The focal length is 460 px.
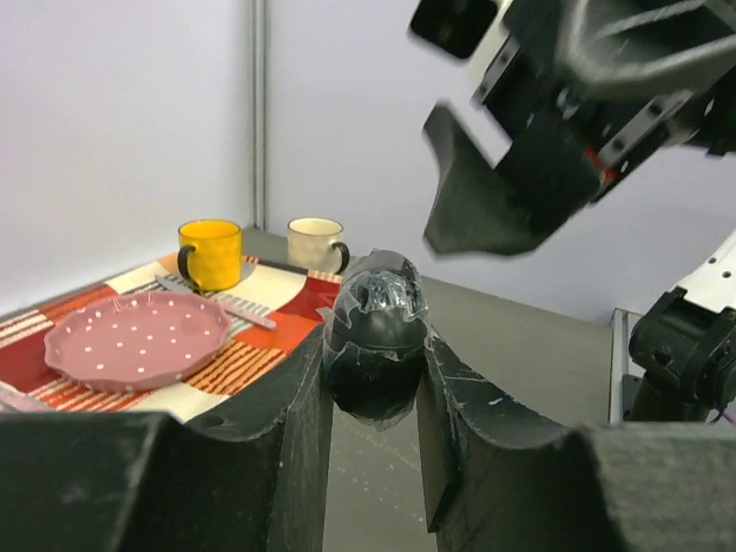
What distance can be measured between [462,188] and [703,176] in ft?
1.96

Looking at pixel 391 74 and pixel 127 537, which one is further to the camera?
pixel 391 74

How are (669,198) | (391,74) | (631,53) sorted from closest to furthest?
(631,53), (669,198), (391,74)

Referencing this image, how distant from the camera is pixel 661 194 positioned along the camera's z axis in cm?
65.9

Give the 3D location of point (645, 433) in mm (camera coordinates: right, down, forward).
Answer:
(20, 11, 33)

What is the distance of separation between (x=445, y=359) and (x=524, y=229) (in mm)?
134

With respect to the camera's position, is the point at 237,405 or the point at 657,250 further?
the point at 657,250

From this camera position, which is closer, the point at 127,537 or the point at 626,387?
the point at 127,537

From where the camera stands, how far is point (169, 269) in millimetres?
731

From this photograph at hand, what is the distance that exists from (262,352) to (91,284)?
1.041 ft

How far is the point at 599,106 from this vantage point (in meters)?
0.21

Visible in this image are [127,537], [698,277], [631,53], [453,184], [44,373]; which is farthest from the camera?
[44,373]

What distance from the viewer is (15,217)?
0.60 meters

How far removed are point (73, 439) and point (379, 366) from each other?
80 millimetres

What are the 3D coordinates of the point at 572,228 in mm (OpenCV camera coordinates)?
(327, -76, 731)

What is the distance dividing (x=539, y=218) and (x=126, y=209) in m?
0.70

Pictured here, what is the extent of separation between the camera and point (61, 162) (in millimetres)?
631

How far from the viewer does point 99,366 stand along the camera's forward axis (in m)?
0.49

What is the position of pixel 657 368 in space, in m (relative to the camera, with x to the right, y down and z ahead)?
(0.267, 0.085, 0.419)

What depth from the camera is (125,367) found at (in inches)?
19.49

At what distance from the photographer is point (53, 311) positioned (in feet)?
1.91

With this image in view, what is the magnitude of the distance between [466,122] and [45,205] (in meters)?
0.63

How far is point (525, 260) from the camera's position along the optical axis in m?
0.78
